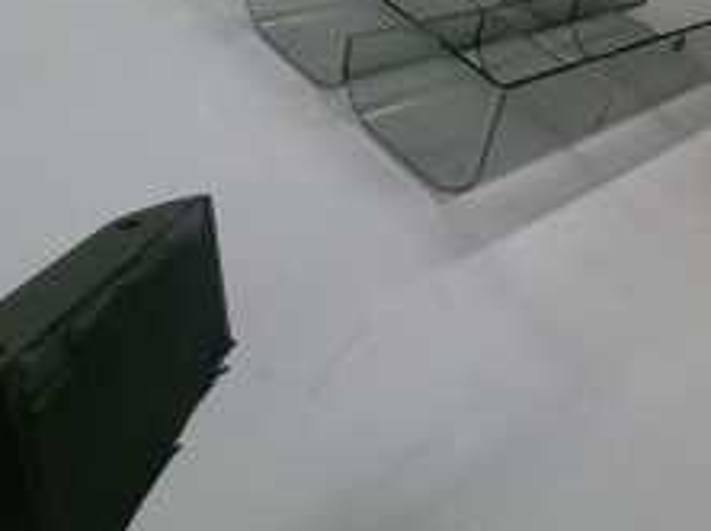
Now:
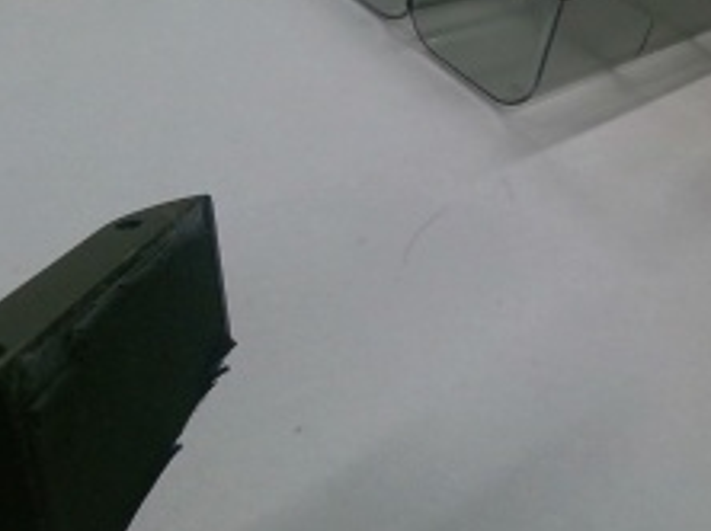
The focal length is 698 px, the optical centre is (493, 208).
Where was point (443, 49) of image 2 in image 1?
[381, 125]
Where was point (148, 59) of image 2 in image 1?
[40, 140]
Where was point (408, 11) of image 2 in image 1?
[344, 81]
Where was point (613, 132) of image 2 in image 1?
[565, 222]
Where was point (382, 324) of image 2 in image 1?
[280, 487]
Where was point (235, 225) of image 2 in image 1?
hidden
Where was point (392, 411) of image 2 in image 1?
out of view
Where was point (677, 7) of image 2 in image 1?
[638, 82]
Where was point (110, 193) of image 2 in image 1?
out of view
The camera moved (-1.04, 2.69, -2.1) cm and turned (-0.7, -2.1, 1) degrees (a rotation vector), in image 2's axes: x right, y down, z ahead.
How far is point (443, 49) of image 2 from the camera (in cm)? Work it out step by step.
Match in image 1: (381, 125)
Lens distortion: small
Without the rotation = (381, 125) rotated by (0.7, 2.1, -1) degrees = (405, 119)
Shift in y = 119 - 49 = 70 px
Pixels from centre = 119 - 208 = -89 px
Depth = (focal length * move down - pixels from centre * move ahead) / shift = (698 * 2.69 - (-89) * (-2.1)) / 70 = (1877.62 - 186.9) / 70 = 1690.72 / 70 = 24.2 cm
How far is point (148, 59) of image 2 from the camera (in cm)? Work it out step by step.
Match in image 1: (40, 140)
Lens distortion: small
Without the rotation = (40, 140) rotated by (0.7, 2.1, -1) degrees = (74, 141)
Shift in y = 141 - 59 = 82 px
Pixels from centre = 141 - 208 = -67 px
Depth = (focal length * move down - pixels from centre * move ahead) / shift = (698 * 2.69 - (-67) * (-2.1)) / 82 = (1877.62 - 140.7) / 82 = 1736.92 / 82 = 21.2 cm
